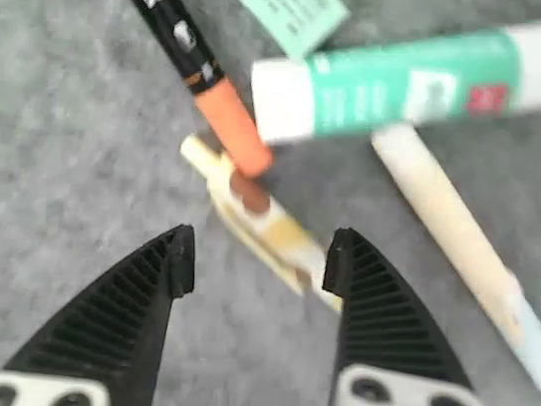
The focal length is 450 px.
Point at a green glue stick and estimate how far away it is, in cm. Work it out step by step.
Pixel: (484, 72)
Opposite edges: (394, 45), (405, 120)
Size in the image = sqrt((405 - 394)^2 + (120 - 45)^2) = 76 px
Real size ≈ 1.9 cm
Depth = focal length * real size / size in the image = 450 * 1.9 / 76 = 11.2 cm
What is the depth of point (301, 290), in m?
0.15
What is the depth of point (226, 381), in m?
0.16
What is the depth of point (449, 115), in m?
0.12
